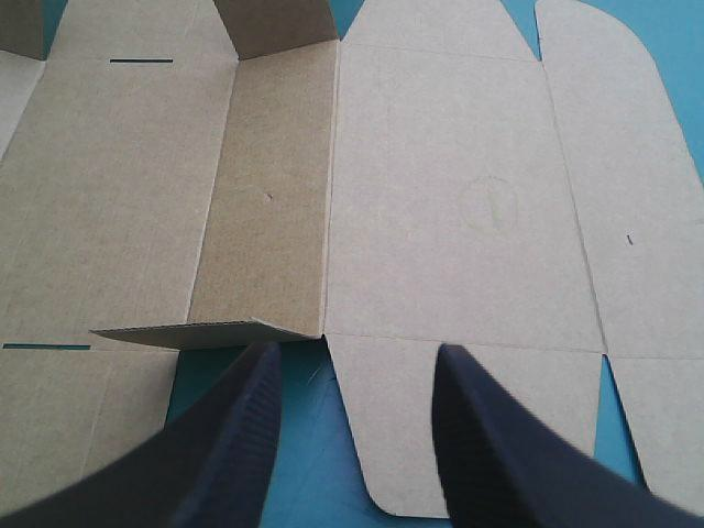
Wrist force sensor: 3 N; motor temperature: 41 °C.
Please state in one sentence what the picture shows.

The picture shows an unfolded cardboard box lying on a blue surface, with two dark gripper fingers in the foreground.

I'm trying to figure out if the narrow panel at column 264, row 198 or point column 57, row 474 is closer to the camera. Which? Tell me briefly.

Point column 57, row 474, I think.

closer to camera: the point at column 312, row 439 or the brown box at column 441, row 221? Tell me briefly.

The point at column 312, row 439 is closest.

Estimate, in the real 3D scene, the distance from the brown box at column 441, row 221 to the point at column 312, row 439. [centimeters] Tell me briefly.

Around 18.0 cm.

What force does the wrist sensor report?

3 N

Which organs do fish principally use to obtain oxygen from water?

Their gills

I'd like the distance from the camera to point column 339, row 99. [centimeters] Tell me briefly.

Around 47.4 cm.

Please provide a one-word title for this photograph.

Cardboard

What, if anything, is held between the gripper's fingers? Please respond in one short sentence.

The gripper is not holding anything.

